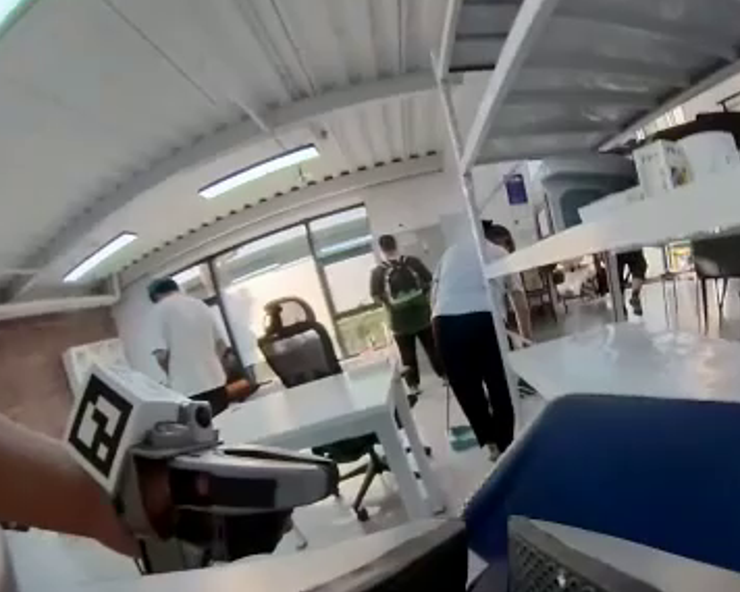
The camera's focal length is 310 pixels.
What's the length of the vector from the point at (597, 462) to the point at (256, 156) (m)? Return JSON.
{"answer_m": 4.13}
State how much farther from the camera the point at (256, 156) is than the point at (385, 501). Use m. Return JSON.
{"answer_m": 2.18}
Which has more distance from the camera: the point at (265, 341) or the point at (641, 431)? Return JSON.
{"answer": "point at (265, 341)"}
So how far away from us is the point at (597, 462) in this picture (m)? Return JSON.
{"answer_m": 0.23}
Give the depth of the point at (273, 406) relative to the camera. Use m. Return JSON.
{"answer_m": 1.13}
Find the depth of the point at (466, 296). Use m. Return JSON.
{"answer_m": 1.50}
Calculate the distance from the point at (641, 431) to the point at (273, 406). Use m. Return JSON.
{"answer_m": 1.14}
